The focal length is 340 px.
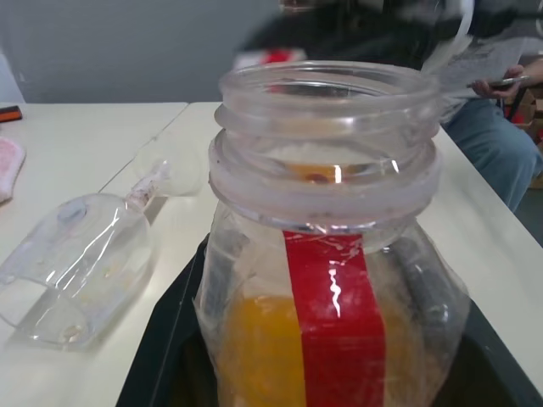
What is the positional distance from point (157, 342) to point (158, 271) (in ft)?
0.650

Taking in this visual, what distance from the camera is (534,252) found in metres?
0.250

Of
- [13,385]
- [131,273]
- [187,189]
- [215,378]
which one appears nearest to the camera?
[215,378]

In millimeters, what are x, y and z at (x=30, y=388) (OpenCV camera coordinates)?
(-129, 100, 178)

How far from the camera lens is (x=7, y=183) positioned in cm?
36.5

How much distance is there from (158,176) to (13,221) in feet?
0.508

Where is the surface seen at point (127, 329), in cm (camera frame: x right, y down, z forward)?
(-8.9, 7.8, 20.7)

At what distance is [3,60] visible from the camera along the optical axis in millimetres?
698

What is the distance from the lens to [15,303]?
0.223 m

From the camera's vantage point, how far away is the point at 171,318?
6.4 cm

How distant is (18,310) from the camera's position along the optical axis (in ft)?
0.717

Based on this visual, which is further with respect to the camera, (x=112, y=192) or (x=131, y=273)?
(x=112, y=192)

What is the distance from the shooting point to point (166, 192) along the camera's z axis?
34.3 cm

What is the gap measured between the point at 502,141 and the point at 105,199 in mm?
1005

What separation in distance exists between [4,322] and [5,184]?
214mm

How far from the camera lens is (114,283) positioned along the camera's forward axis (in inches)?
8.67

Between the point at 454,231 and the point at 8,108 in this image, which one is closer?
the point at 454,231

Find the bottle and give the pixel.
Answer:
(333,281)
